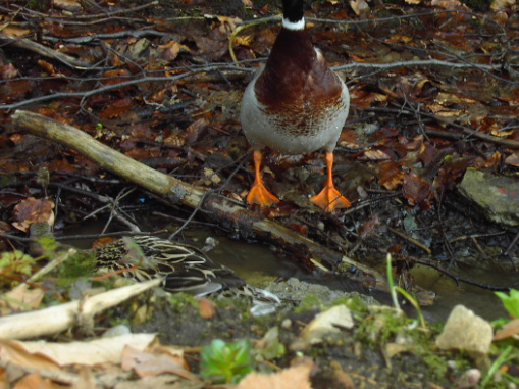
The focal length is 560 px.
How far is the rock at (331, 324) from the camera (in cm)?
142.4
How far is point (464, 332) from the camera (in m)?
1.359
